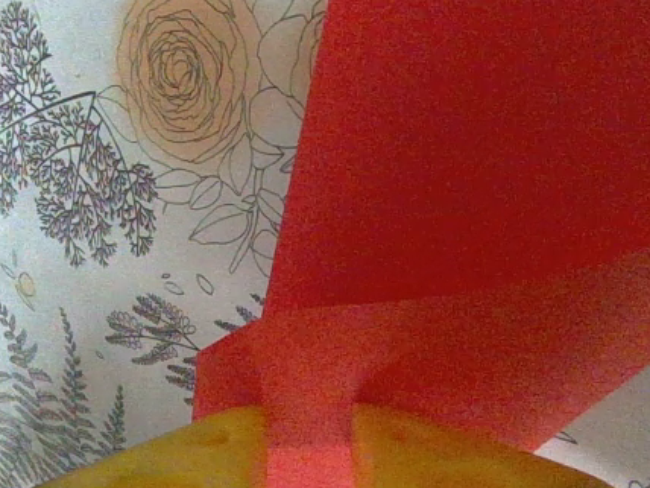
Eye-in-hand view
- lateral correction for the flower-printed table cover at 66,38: left
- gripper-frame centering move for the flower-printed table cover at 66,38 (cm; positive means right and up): [-6, 5]
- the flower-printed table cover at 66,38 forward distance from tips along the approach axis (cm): 8
